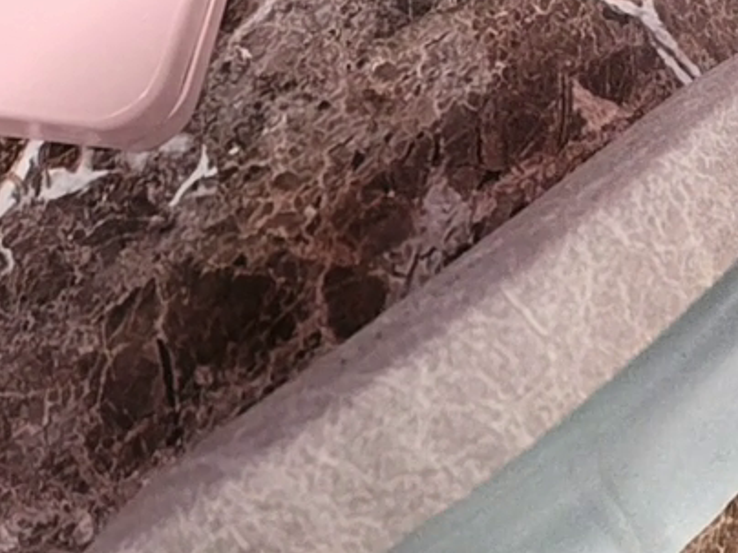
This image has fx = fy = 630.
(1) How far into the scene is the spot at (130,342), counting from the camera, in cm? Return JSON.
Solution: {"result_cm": 14.8}
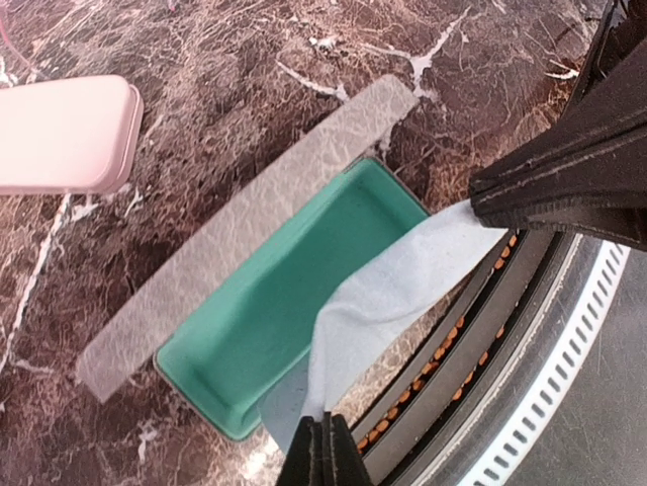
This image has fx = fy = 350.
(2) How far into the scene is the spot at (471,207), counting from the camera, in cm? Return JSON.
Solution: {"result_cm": 9.8}
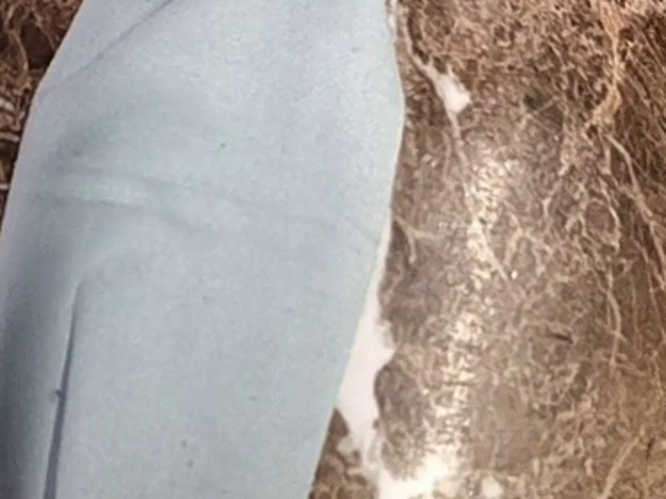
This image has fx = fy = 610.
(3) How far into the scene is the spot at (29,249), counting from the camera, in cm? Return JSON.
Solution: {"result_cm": 10.1}
